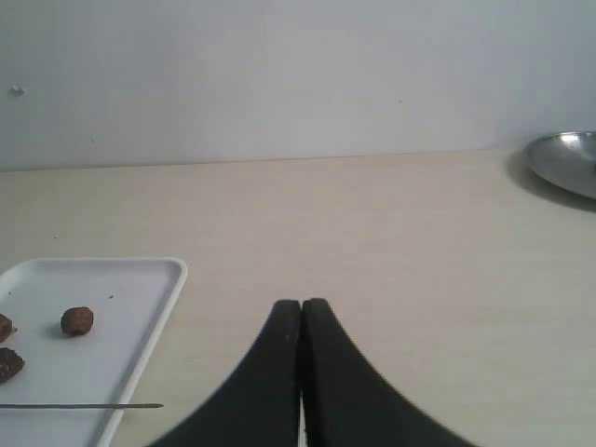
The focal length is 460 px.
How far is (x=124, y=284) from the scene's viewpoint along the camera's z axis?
0.451m

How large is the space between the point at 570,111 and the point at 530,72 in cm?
8.5

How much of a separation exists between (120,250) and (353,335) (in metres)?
0.279

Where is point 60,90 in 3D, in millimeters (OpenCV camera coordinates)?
(-338, -164, 663)

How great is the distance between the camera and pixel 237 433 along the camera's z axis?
2.48 inches

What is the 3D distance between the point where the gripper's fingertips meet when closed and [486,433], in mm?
245

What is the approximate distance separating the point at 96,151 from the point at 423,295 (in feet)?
1.763

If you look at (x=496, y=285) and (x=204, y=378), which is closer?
(x=204, y=378)

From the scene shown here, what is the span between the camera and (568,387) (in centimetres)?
32.4

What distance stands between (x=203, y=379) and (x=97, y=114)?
475 mm

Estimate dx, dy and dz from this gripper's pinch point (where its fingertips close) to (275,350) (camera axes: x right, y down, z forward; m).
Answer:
(-0.006, -0.006, -0.031)

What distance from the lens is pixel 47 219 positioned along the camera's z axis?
57.6 centimetres

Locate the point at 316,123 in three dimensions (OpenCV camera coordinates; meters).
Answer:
(0.028, -0.118, 0.658)

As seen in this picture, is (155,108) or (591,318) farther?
(155,108)

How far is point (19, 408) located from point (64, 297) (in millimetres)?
121

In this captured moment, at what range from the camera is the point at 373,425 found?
0.213 feet

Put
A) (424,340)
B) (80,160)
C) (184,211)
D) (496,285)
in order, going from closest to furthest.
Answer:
1. (424,340)
2. (496,285)
3. (184,211)
4. (80,160)

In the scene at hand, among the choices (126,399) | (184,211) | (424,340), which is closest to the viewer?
(126,399)

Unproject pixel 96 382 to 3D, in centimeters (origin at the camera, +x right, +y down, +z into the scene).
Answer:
(-15.2, 13.5, 35.3)

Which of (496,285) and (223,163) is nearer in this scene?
(496,285)

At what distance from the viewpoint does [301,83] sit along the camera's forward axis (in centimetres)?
62.9

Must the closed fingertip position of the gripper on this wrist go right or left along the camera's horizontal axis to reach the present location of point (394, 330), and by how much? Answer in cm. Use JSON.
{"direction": "right", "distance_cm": 7.9}

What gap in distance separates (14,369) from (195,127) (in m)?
0.406

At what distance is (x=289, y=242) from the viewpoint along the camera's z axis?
19.65 inches

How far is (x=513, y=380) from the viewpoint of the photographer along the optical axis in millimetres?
332

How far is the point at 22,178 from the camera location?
689 millimetres

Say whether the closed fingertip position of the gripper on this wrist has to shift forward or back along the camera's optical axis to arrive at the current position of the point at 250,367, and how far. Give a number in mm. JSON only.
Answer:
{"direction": "back", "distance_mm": 37}
